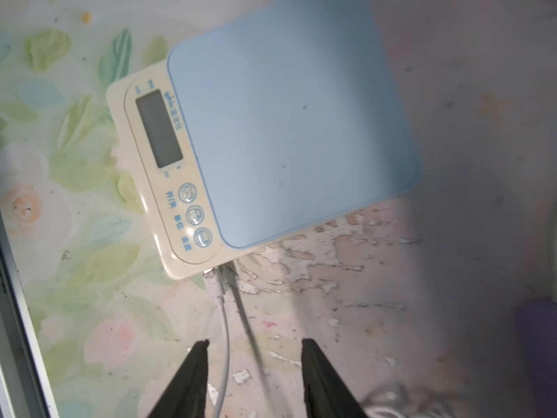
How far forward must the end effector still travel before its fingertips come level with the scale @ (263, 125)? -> ~95 mm
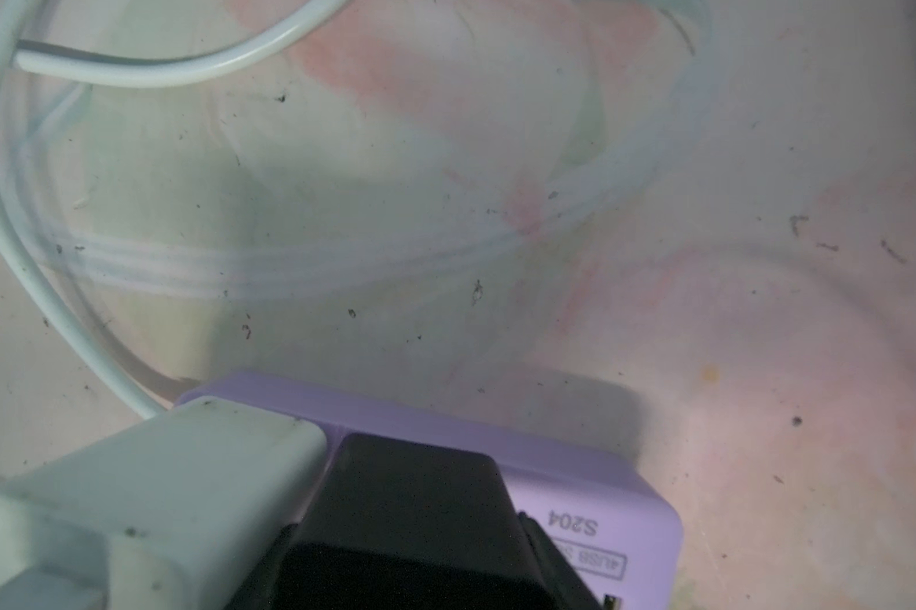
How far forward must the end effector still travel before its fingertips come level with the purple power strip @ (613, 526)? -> ~13 mm
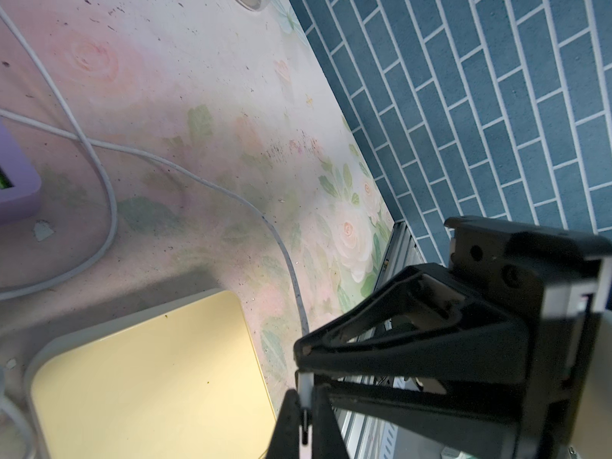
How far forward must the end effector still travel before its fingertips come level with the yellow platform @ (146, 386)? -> ~39 mm
